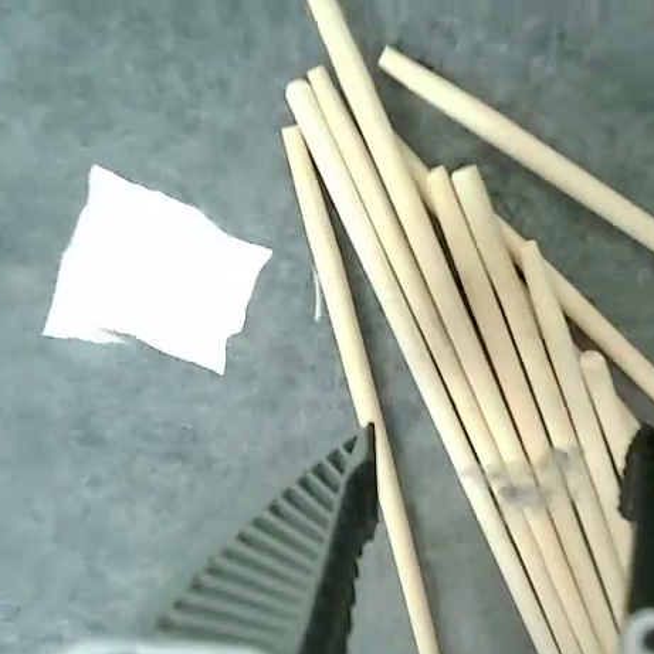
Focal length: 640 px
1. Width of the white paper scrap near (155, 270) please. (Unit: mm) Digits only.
37
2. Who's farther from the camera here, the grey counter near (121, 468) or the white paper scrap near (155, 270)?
grey counter
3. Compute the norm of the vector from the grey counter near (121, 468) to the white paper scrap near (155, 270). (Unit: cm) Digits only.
5.7
